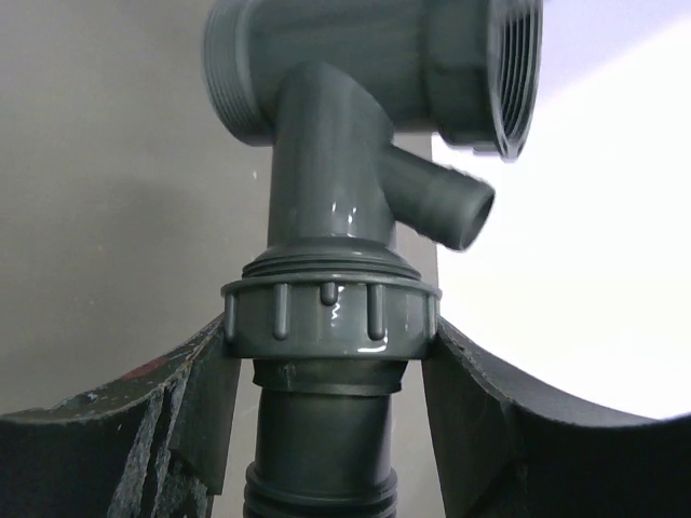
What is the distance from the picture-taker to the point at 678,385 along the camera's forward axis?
21.66 inches

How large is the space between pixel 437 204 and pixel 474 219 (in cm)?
1.4

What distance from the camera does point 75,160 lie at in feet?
0.685

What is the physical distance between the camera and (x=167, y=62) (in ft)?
0.853

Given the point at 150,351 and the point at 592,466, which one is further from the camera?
the point at 150,351

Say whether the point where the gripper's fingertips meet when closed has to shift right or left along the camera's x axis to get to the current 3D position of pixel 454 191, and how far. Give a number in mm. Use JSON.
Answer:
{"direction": "right", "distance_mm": 37}

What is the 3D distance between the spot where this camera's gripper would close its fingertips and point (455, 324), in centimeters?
58.6

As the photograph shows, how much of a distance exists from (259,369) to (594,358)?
2.040 ft

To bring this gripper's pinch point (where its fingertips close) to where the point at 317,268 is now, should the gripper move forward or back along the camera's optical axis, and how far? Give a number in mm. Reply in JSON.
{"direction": "back", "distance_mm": 35}

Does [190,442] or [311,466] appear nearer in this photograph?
[190,442]

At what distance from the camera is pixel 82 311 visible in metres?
0.208

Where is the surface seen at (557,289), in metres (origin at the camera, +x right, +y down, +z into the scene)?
(0.315, 0.040, 0.625)

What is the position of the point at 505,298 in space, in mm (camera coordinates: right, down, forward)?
(251, 56, 661)

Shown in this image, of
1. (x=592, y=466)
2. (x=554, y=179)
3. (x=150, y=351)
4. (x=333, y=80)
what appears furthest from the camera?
(x=554, y=179)

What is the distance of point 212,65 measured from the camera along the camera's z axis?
0.140m

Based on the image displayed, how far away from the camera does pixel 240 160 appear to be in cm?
31.0

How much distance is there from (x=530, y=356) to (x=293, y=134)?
618mm

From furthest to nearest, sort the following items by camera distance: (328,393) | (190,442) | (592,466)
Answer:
1. (328,393)
2. (190,442)
3. (592,466)

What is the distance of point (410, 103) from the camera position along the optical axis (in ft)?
0.441

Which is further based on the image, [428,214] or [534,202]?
[534,202]

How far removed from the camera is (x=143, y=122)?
0.797 ft

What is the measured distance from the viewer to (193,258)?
269 millimetres

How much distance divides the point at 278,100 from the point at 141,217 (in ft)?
0.457

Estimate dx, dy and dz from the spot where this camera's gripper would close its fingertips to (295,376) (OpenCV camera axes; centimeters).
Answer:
(-0.9, 1.0, -3.8)

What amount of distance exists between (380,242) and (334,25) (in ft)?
0.226

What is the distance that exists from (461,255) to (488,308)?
0.095m

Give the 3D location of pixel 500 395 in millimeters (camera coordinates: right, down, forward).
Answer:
(30, 25, 80)
